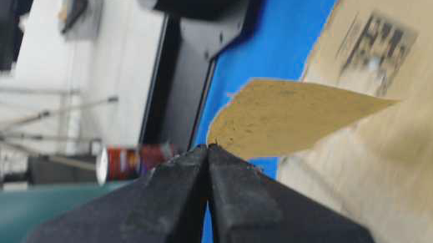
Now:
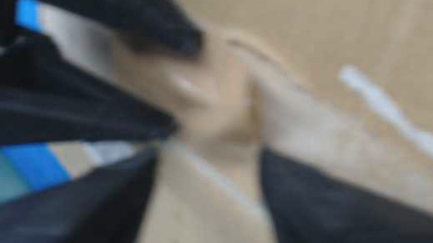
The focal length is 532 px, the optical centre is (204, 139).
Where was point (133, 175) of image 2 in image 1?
on the gripper
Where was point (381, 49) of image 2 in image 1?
out of view
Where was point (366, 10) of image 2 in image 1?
out of view
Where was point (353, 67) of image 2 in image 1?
out of view
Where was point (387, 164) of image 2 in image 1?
out of view
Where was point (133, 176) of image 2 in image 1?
on the gripper
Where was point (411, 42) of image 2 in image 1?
out of view
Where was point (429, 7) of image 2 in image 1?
out of view
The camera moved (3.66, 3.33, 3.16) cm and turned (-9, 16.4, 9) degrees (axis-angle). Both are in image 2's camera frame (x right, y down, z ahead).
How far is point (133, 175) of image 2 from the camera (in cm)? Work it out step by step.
Same point in image 1: it moves with the camera, so can't triangulate
Depth: about 12.8 cm
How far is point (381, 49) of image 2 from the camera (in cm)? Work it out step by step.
Same point in image 1: out of view, so can't triangulate
Depth: about 12.4 cm
